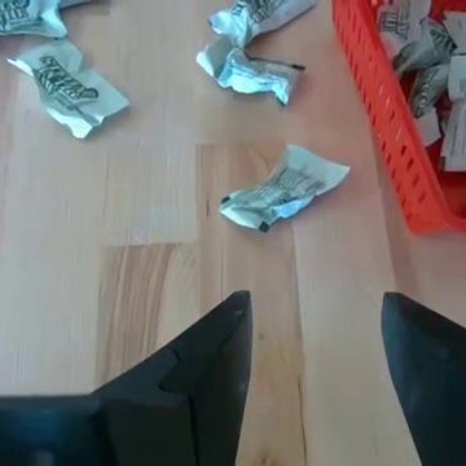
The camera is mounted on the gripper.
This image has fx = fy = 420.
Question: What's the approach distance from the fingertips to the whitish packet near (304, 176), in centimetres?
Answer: Looks like 9.5 cm.

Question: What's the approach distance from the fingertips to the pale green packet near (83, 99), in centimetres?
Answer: Looks like 11.5 cm.

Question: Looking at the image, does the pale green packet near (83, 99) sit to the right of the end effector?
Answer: no

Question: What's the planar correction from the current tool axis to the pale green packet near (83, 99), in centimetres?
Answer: Move the gripper 10.6 cm left and 4.9 cm up.

